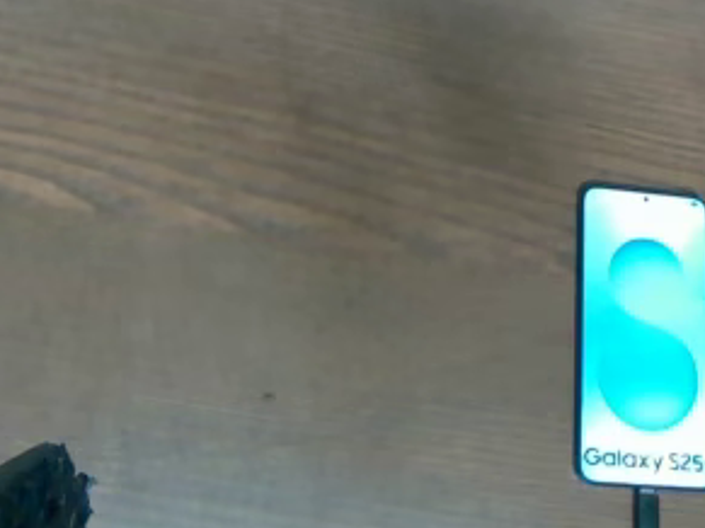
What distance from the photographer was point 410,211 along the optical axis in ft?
1.370

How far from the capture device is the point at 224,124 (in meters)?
0.422

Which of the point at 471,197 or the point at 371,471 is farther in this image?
the point at 471,197

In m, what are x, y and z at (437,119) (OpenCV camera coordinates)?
(0.048, -0.080, 0.432)

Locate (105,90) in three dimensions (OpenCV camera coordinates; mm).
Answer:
(-128, -91, 422)

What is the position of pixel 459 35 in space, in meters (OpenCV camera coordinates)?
(0.062, -0.133, 0.445)

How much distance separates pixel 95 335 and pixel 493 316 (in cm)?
19.5

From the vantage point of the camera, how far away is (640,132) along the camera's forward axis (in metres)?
0.439

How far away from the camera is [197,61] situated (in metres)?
0.429

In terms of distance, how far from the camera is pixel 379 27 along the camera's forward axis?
0.442 meters

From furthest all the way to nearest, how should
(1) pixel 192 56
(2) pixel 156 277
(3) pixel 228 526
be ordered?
(1) pixel 192 56 → (2) pixel 156 277 → (3) pixel 228 526

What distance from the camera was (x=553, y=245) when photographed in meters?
0.419

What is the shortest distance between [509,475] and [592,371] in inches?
2.66

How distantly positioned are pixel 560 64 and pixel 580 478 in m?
0.231

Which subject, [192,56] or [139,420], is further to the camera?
[192,56]

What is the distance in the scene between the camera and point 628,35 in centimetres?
45.4

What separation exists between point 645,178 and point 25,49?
13.50 inches

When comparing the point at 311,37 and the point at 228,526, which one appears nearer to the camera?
the point at 228,526

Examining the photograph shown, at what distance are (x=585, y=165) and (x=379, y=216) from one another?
0.121 metres

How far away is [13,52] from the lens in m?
0.423

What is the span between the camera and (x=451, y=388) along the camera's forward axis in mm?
397

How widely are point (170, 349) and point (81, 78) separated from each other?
0.496 feet

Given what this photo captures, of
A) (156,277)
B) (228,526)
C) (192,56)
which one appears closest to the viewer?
(228,526)
